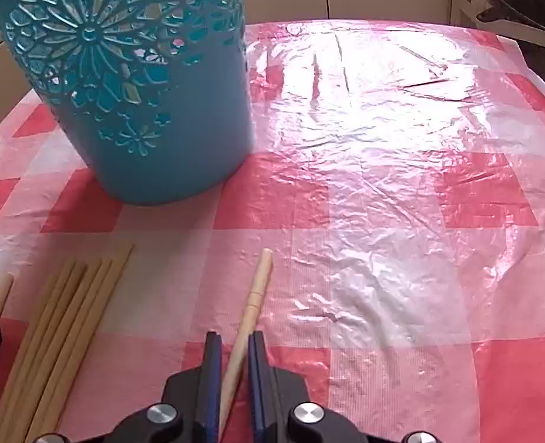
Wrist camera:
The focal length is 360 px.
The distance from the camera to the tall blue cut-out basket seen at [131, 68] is 122 millimetres.
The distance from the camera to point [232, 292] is 144 millimetres.
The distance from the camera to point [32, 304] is 148 millimetres.
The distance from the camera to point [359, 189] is 174 millimetres.
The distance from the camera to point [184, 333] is 133 millimetres.
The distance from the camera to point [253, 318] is 134 millimetres.
